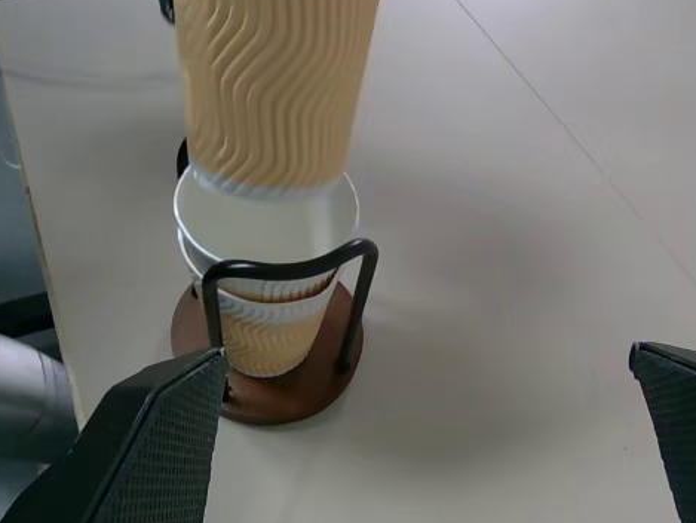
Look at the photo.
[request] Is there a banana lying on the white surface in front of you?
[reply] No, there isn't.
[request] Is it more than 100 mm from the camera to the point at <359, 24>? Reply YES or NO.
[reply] YES.
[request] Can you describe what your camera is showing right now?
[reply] Tan and white paper cups sit in a holder with a round brown base and black bars, with another cup above them. The holder is on a plain white surface. Dark textured gripper fingers show at the lower left and right edges.
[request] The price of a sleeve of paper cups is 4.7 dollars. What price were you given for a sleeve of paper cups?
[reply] 4.7 dollars
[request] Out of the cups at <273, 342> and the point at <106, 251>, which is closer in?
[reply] cups at <273, 342>
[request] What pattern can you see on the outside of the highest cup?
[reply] Wavy ridged lines
